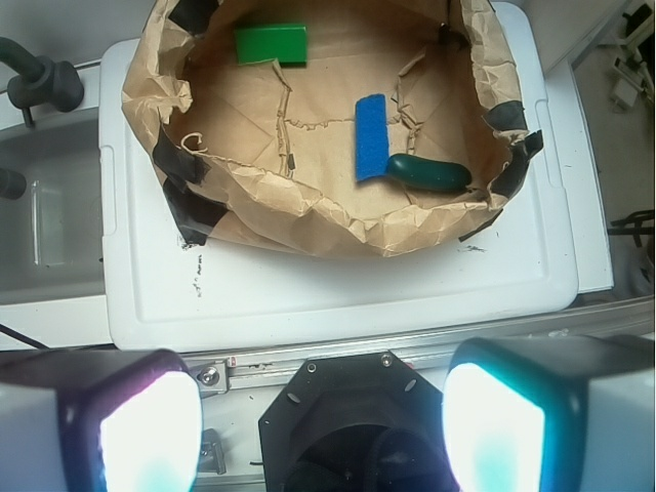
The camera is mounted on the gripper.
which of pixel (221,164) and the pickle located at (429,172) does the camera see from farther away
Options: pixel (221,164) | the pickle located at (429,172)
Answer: the pickle located at (429,172)
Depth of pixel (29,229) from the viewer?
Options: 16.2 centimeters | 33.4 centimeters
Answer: 33.4 centimeters
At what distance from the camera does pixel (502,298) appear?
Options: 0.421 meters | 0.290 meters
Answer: 0.290 meters
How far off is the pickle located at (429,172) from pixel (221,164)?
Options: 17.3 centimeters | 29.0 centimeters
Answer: 17.3 centimeters
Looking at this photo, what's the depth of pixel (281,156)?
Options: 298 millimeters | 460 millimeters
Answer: 298 millimeters
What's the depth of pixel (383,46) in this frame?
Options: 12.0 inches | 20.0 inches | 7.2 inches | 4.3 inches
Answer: 12.0 inches
